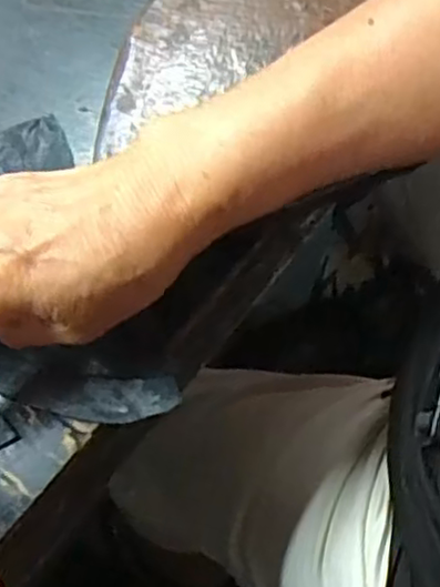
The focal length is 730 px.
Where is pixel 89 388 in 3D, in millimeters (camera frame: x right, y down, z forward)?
(-60, 43, 339)

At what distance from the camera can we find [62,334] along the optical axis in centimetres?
30.4

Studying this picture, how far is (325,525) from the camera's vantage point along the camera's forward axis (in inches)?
17.81

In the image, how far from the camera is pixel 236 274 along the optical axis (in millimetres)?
367

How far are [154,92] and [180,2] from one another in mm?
59

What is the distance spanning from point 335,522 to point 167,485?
159 millimetres

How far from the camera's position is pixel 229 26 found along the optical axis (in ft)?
1.274

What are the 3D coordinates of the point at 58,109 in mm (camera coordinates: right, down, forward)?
(-88, -100, 396)

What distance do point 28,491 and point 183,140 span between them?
0.166 meters

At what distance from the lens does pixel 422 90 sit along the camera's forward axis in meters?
0.291

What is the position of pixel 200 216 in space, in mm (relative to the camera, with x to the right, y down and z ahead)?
(-8, -31, 293)

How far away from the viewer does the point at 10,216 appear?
0.292 meters

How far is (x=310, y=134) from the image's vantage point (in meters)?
0.291

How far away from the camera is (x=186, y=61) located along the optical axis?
38.3 cm

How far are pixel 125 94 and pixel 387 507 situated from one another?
0.906ft

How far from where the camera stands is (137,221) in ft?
0.948

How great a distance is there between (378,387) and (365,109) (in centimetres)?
27.0
